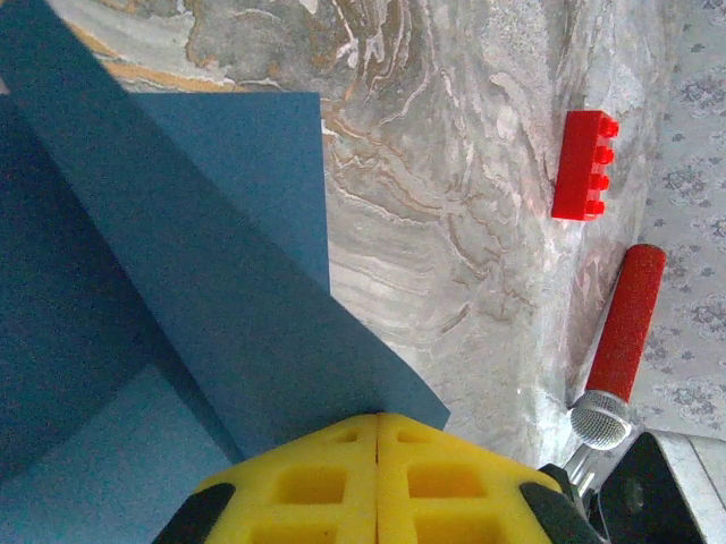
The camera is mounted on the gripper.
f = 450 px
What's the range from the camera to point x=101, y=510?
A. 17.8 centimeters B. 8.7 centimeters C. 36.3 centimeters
B
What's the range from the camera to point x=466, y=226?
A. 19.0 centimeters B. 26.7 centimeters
A
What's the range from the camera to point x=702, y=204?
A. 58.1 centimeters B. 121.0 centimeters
A
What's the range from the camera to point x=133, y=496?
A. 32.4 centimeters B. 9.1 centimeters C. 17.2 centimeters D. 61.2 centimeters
B
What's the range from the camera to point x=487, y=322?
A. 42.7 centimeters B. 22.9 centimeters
B
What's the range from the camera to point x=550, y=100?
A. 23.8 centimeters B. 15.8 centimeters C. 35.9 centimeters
A
